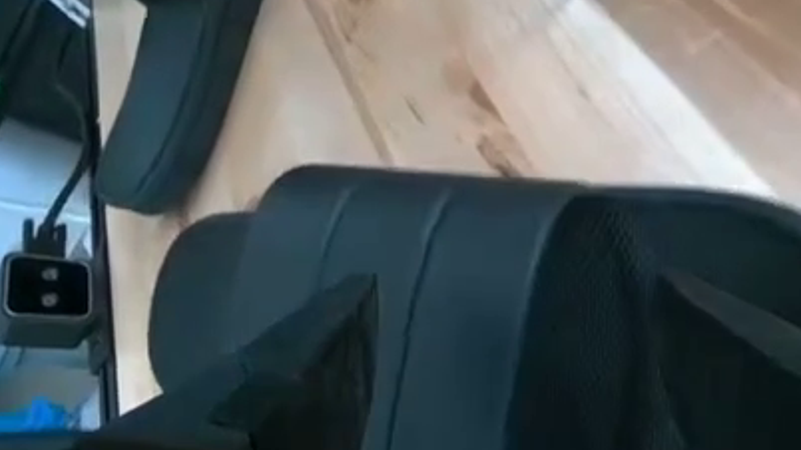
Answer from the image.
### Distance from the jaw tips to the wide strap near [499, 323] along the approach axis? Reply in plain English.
The remaining forward travel before the fingers are even with the wide strap near [499, 323] is 1.0 cm.

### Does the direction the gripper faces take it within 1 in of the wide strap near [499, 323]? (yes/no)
Yes.

